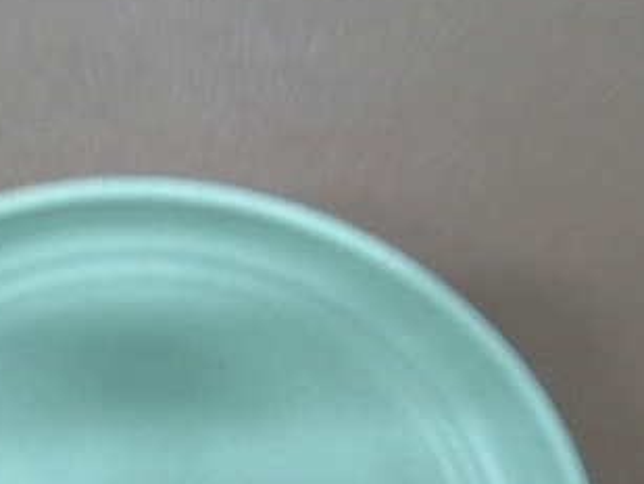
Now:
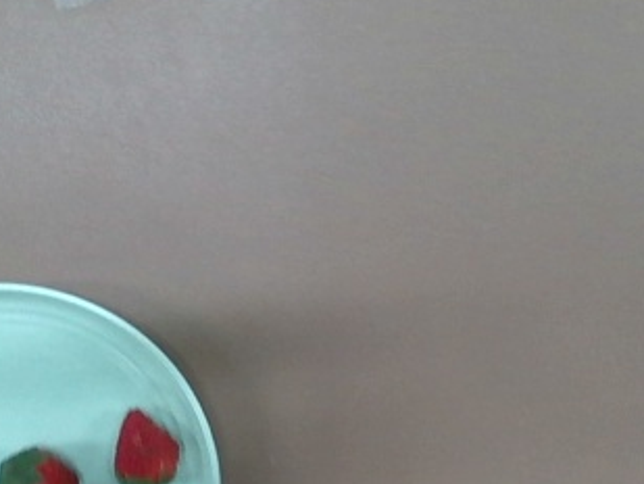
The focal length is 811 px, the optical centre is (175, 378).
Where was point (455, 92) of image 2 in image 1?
out of view
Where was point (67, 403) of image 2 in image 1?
[263, 455]
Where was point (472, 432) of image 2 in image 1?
out of view
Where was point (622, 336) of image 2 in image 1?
out of view
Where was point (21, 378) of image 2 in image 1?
[167, 402]
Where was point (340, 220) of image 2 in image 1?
out of view
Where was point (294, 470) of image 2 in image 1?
out of view
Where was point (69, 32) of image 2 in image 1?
out of view
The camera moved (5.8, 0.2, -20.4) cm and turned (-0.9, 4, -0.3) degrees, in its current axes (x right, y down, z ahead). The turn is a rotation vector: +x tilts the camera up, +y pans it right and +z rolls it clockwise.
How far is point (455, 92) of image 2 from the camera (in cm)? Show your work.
Same point in image 1: out of view, so can't triangulate
Depth by eye ≈ 36.7 cm
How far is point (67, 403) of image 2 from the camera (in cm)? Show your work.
Same point in image 1: (263, 455)
Lens distortion: small
Corrected for the turn = (263, 455) rotated by (0.9, -4, 0.3) degrees = (206, 442)
Shift in x = 206 - 67 = 139 px
Pixels from centre = 206 - 175 = 31 px
Depth = (focal length · move right - pixels from centre · move ahead) / shift = (811 · 5.8 - 31 · (-20.4)) / 139 = (4703.8 - (-632.4)) / 139 = 5336.2 / 139 = 38.4 cm
